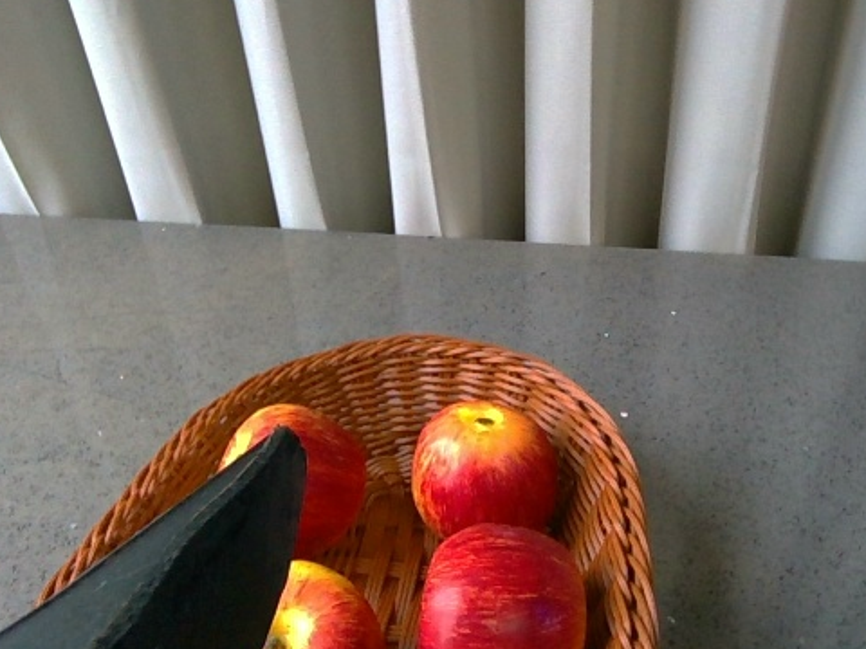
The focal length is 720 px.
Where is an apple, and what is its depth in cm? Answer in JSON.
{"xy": [502, 599], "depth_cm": 25.6}
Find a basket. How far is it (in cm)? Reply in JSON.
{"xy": [383, 386], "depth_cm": 43.0}
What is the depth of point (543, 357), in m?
0.54
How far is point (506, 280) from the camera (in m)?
0.65
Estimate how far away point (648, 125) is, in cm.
66.7
